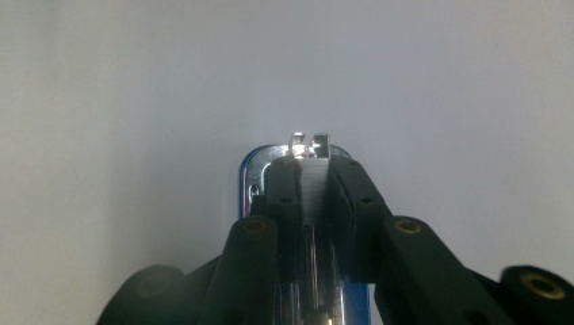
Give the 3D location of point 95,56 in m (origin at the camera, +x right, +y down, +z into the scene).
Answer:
(-0.105, -0.059, 0.161)

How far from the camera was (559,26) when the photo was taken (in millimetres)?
192

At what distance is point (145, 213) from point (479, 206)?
0.170 meters

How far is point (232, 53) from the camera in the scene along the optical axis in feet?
0.550

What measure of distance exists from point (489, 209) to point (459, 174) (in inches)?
0.91

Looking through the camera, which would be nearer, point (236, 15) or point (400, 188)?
point (400, 188)

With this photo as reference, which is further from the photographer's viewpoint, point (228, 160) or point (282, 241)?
point (228, 160)

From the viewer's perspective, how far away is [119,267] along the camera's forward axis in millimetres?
132

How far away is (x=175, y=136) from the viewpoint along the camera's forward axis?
15.1cm

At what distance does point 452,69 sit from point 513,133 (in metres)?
0.050

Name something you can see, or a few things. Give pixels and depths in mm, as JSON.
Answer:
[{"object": "metal staple channel", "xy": [314, 186], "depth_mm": 97}]

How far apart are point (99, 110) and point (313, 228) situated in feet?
0.426

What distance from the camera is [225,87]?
0.161 meters

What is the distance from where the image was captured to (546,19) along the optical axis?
193mm

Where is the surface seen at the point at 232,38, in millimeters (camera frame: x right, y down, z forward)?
(-31, -72, 170)

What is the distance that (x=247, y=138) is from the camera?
154 mm

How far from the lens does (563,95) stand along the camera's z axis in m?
0.177

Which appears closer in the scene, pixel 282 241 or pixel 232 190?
pixel 282 241
